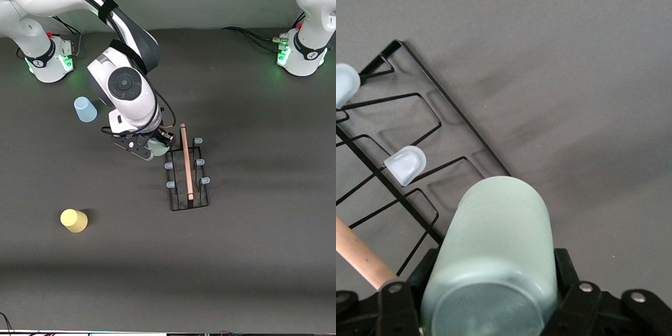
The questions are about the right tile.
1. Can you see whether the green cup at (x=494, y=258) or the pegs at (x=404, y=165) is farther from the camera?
The pegs
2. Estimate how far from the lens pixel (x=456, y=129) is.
About 32 cm
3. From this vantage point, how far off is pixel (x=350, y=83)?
About 16 cm
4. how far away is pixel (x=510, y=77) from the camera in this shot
About 30 cm
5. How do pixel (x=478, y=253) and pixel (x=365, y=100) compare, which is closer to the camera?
Pixel (x=478, y=253)
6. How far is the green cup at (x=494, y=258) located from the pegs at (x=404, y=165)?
About 10 cm
